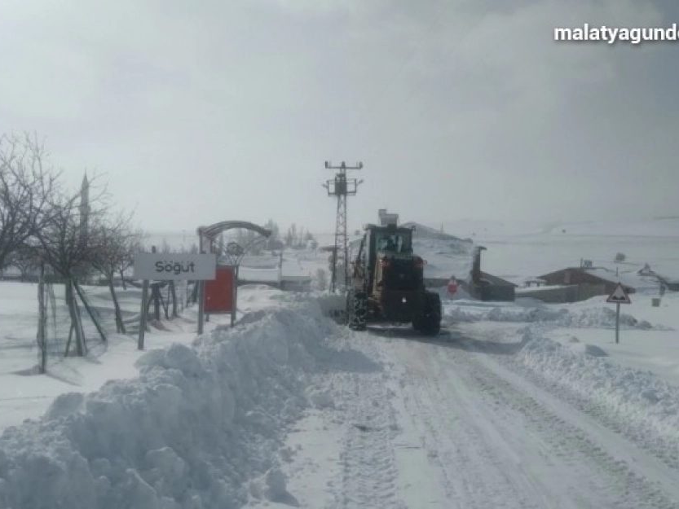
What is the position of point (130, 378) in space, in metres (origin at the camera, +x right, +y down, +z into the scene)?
(-2.83, 1.68, 10.02)

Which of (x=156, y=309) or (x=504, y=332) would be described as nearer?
(x=156, y=309)

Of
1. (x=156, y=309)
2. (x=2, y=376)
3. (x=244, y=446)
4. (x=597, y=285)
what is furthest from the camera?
(x=597, y=285)

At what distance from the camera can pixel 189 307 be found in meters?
29.3

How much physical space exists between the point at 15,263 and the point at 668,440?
2376cm

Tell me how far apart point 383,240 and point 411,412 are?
15.5 meters

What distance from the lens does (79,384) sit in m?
10.6

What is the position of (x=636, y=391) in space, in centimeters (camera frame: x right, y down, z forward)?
(499, 231, 1264)

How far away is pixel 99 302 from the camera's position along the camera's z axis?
35598mm

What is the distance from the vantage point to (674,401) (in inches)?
462

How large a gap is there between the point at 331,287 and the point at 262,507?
38170mm

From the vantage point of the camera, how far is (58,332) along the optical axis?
54.1 ft

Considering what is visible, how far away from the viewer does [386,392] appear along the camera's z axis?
44.3 ft

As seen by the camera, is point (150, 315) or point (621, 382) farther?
point (150, 315)

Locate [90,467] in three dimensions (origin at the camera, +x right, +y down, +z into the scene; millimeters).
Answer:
(-2098, 1796, 6250)

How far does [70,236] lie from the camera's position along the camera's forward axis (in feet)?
64.5

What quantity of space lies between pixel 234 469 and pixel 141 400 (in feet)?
3.96

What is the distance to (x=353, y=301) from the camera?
87.1 ft

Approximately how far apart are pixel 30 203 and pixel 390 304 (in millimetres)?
12137

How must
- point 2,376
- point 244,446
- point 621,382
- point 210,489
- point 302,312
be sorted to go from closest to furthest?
1. point 210,489
2. point 244,446
3. point 2,376
4. point 621,382
5. point 302,312

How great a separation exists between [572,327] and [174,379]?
25.8m

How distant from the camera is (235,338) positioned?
1397 centimetres

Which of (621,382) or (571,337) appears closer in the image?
(621,382)
